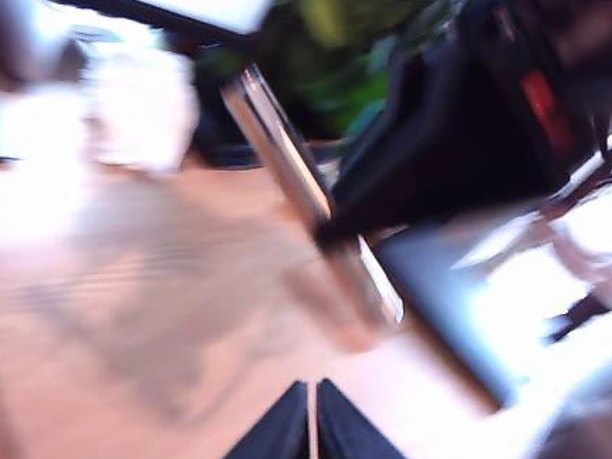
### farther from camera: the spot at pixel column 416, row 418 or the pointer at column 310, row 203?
The spot at pixel column 416, row 418.

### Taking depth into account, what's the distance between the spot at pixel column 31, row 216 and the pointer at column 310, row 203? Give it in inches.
About 10.5 in.

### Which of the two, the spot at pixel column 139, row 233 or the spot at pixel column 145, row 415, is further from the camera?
The spot at pixel column 139, row 233.

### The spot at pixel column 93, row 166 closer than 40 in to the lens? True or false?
True.

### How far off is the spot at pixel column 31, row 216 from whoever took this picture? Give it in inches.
About 17.2 in.

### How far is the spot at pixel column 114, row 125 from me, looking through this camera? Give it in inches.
About 21.5 in.

